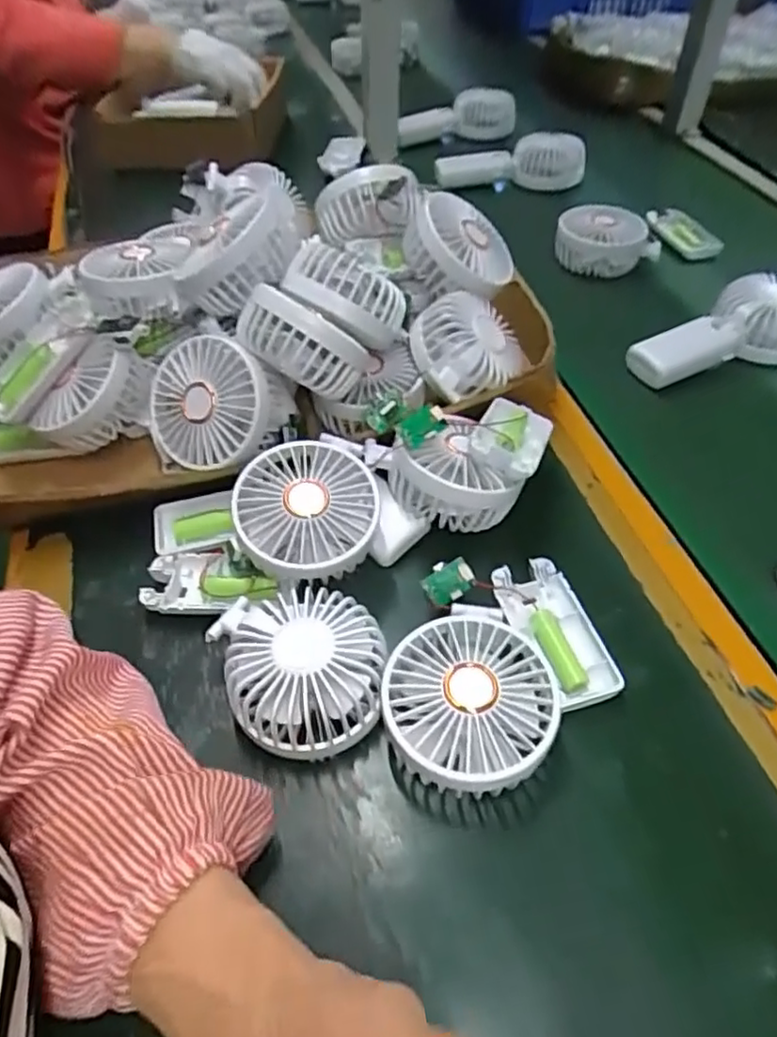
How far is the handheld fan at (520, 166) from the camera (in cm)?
78.8
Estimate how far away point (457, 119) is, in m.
0.859
